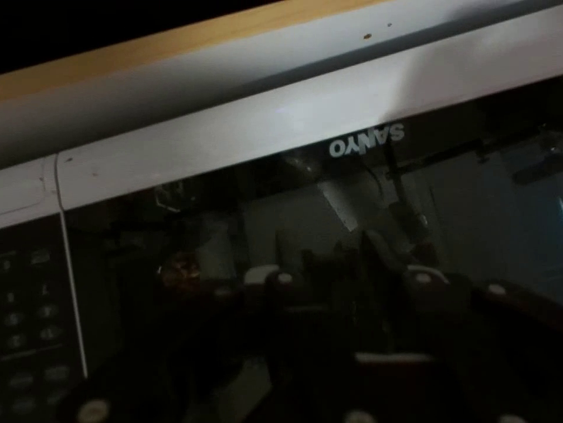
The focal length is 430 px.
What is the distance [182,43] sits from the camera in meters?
0.240

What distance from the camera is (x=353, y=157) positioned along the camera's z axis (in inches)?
10.29

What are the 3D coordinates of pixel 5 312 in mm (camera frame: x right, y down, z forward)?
(-172, 63, 257)

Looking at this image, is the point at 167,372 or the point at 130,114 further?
the point at 130,114

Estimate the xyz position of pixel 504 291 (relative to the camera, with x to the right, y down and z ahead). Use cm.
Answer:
(6.1, 2.2, 12.4)

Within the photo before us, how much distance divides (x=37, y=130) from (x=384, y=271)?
25.1cm

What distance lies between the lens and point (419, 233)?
0.858ft

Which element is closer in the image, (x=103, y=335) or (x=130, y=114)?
(x=103, y=335)

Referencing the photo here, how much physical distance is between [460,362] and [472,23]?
0.263 meters

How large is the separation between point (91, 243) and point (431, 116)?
0.721 feet

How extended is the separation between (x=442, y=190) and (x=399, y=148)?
35 millimetres

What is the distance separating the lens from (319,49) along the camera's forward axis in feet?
0.894

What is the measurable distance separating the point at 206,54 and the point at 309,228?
0.118 meters

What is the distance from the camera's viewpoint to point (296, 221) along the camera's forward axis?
262 mm

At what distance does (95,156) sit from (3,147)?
83 mm

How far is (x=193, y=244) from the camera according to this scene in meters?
0.261

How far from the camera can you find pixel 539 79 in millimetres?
257

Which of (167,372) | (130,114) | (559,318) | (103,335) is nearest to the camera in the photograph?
(167,372)

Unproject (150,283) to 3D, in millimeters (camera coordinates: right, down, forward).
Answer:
(-81, 44, 259)

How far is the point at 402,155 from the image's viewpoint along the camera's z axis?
0.262m

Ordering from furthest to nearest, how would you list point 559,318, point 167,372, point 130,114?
point 130,114 → point 559,318 → point 167,372

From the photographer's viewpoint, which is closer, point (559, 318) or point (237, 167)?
point (559, 318)

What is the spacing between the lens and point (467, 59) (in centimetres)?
25.7
